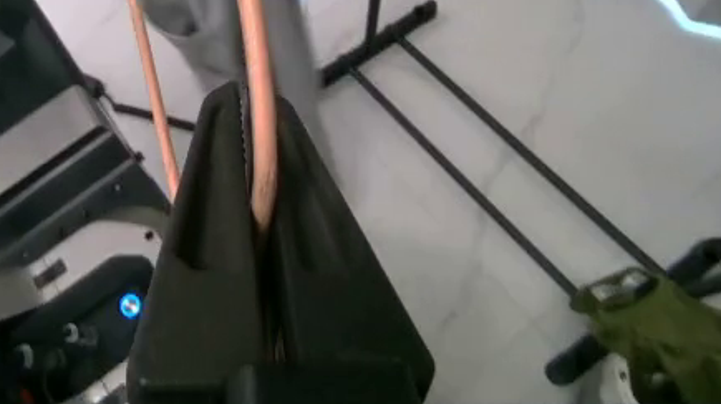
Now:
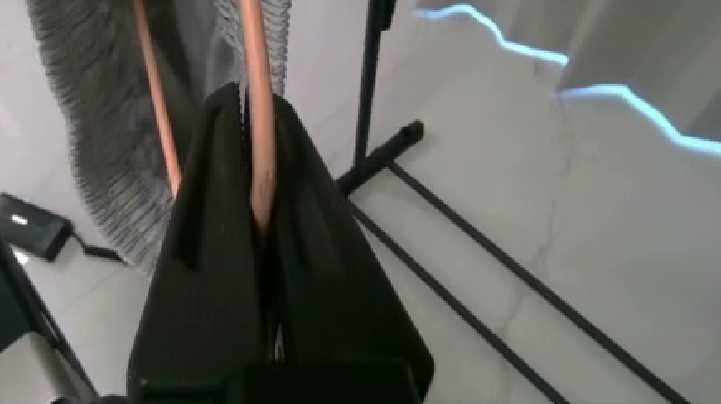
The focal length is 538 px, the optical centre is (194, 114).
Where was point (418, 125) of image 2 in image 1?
[431, 4]
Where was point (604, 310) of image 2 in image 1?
[581, 173]
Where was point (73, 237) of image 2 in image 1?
[105, 96]
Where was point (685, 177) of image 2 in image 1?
[684, 61]
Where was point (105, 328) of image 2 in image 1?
hidden
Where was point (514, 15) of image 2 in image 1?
out of view
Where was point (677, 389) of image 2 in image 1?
[637, 244]
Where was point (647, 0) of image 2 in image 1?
out of view
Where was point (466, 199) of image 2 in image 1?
[469, 74]
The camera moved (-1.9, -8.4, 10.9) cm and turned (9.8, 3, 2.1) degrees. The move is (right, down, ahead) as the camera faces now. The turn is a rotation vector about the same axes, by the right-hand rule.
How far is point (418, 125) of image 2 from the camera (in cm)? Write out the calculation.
In image 1: (431, 4)
Lens distortion: small
With the camera's turn undone = (431, 4) rotated by (-9.8, -3, -2.1) degrees = (391, 91)
Shift in y = 91 - 125 = -34 px
Pixels from centre = 91 - 114 = -23 px
Depth = (focal length * move down - pixels from centre * move ahead) / shift = (538 * (-8.4) - (-23) * 10.9) / (-34) = (-4519.2 - (-250.7)) / (-34) = -4268.5 / (-34) = 125.5 cm
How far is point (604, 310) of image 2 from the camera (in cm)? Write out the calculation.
In image 1: (581, 173)
Lens distortion: too large to triangulate
Estimated depth ~ 96.7 cm
